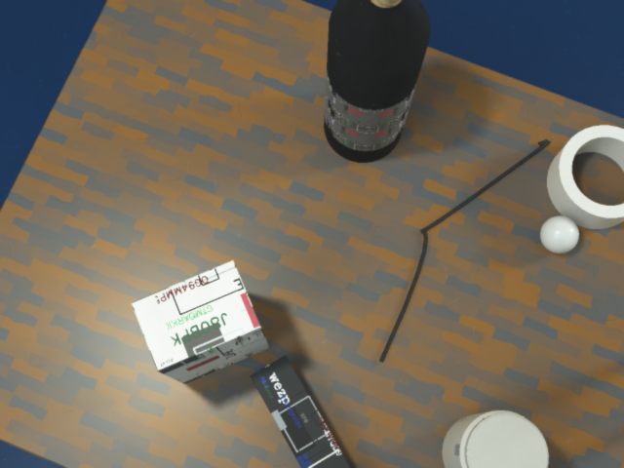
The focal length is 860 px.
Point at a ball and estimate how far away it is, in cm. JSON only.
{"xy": [559, 234], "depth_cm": 89.3}
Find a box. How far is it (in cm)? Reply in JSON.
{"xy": [200, 325], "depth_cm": 74.1}
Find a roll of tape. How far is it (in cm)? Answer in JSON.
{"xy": [565, 183], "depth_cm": 89.6}
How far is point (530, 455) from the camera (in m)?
0.75
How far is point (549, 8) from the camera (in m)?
1.76
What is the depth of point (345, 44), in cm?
71.8
